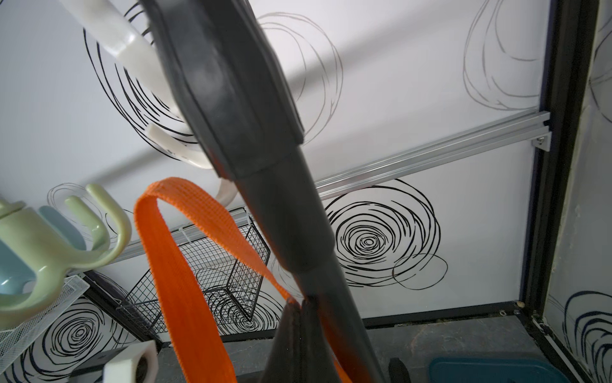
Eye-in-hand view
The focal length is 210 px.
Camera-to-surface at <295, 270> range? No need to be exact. 3 inches.
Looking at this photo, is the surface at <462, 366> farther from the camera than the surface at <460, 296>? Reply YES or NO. NO.
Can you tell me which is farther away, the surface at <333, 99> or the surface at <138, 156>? The surface at <138, 156>.
